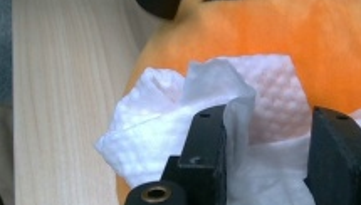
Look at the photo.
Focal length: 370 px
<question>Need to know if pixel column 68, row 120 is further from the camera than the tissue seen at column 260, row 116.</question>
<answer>yes</answer>
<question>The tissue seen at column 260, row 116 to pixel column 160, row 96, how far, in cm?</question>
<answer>3.2</answer>
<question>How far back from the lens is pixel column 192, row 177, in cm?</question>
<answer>7.2</answer>
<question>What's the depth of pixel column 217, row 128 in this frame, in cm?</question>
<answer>8.7</answer>
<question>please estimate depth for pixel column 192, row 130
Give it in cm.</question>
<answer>8.7</answer>
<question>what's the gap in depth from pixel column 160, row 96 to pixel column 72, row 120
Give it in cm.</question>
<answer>11.2</answer>
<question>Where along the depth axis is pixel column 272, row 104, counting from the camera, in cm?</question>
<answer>10.2</answer>
